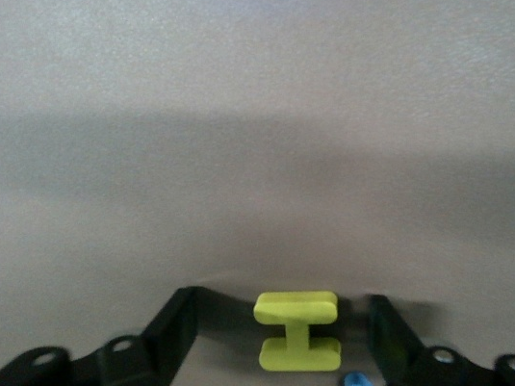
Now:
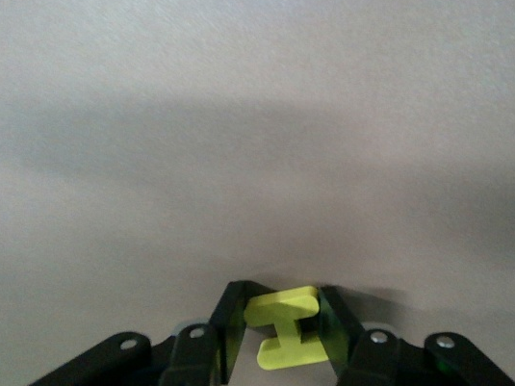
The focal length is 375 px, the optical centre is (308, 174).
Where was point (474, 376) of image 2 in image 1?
on the gripper
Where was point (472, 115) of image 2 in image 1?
[449, 83]
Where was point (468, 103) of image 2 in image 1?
[444, 71]
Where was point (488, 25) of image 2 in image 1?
out of view
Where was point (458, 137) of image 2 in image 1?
[437, 107]
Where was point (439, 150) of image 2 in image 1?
[418, 123]
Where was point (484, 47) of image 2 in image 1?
[456, 11]
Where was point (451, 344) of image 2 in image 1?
on the gripper
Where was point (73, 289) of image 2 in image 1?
[44, 306]
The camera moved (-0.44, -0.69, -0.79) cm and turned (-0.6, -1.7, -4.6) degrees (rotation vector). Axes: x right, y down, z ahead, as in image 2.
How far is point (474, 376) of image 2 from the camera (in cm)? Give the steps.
In image 1: it moves with the camera, so can't triangulate
Depth ≈ 9.5 cm
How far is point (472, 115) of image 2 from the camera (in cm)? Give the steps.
In image 1: (449, 83)
Lens distortion: small
Corrected for the turn = (449, 83) rotated by (0.6, 1.7, 4.6) degrees = (469, 90)
Shift in y = 90 - 115 = -25 px
Pixels from centre = 90 - 174 = -84 px
Depth = (focal length * move down - pixels from centre * move ahead) / shift = (375 * (-0.69) - (-84) * (-0.79)) / (-25) = (-258.75 - 66.36) / (-25) = -325.11 / (-25) = 13.0 cm
